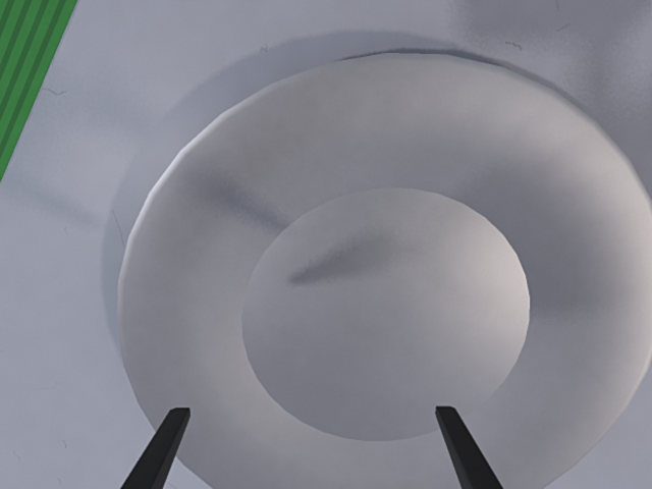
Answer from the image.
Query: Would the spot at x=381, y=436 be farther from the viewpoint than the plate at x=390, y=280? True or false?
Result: True
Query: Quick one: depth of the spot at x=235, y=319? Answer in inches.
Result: 8.2 inches
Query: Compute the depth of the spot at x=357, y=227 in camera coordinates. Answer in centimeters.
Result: 19.3 centimeters
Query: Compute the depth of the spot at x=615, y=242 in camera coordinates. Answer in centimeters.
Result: 18.4 centimeters
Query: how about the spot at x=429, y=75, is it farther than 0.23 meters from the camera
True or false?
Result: False
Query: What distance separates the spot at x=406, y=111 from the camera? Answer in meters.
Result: 0.166 meters
